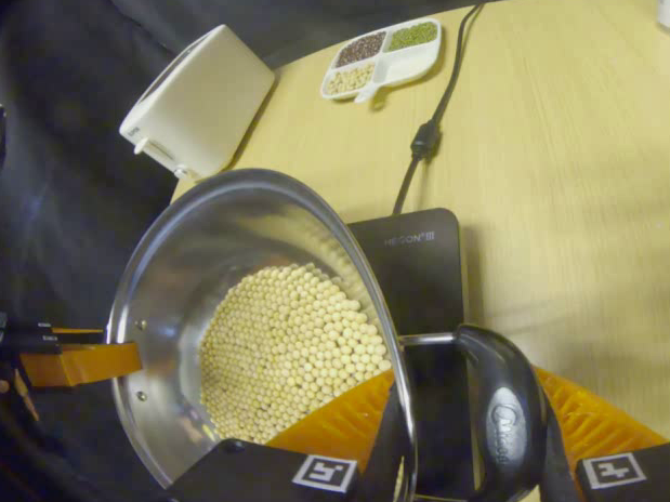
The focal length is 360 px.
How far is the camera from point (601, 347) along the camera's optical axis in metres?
0.156

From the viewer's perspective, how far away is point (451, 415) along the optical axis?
14.7 centimetres

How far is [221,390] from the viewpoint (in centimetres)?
24.7

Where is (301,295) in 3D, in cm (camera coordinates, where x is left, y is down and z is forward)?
(2.3, 3.3, 22.6)

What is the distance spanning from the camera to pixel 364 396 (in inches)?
4.85

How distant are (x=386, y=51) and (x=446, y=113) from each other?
0.160m

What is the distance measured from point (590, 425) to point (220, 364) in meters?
0.253

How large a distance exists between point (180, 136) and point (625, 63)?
499 mm

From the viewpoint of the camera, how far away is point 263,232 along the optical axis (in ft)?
0.759

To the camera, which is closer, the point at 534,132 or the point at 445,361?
the point at 445,361

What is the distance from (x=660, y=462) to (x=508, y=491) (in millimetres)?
54

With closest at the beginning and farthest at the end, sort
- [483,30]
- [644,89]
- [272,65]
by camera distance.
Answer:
[644,89]
[483,30]
[272,65]

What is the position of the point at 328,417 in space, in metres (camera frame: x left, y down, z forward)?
(0.007, 0.064, 0.109)

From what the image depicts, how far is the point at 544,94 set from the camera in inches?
9.65

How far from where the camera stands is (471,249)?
0.766ft

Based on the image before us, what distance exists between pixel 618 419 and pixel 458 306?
0.350 ft

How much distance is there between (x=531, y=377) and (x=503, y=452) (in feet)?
0.105

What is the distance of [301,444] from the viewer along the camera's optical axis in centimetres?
9.1

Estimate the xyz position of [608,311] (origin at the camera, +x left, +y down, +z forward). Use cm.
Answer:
(-16.2, 4.7, 16.1)

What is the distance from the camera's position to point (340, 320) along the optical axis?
0.658 ft

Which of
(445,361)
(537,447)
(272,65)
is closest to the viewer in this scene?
(537,447)

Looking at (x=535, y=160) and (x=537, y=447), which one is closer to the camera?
(x=537, y=447)

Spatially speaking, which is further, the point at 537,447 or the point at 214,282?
the point at 214,282
